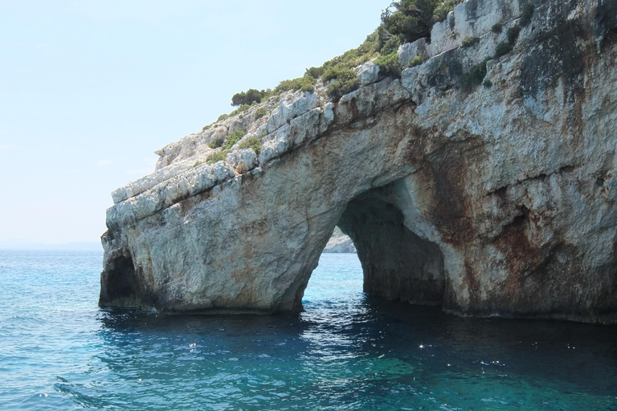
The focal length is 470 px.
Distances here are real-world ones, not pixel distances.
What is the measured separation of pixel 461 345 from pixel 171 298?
14095mm

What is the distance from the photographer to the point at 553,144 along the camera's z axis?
18.7 m

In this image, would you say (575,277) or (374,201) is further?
(374,201)

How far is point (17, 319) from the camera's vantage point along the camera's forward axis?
24.7 m

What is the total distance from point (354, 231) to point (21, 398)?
2296cm

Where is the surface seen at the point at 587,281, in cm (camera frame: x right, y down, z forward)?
(1158, 315, 1959)

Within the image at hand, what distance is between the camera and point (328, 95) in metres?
22.3

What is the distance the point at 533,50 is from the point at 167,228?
18.1m

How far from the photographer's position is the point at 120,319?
2347cm

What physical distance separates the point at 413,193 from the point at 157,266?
13215 mm

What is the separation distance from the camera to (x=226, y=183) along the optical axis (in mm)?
22781

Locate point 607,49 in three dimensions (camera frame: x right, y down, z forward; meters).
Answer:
(11.05, -5.77, 17.45)

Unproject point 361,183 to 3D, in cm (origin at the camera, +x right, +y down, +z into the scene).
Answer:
(254, -105, 2250)

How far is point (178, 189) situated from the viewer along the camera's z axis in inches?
925

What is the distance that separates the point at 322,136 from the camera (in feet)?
72.1

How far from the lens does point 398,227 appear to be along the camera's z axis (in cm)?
2872

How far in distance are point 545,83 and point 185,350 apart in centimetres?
1717

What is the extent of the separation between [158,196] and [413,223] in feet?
42.1

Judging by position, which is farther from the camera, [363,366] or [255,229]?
[255,229]

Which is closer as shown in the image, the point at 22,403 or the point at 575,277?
the point at 22,403

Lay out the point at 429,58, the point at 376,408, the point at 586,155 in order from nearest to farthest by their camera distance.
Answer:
1. the point at 376,408
2. the point at 586,155
3. the point at 429,58

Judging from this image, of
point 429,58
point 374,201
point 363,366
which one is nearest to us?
point 363,366

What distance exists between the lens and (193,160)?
26.6m
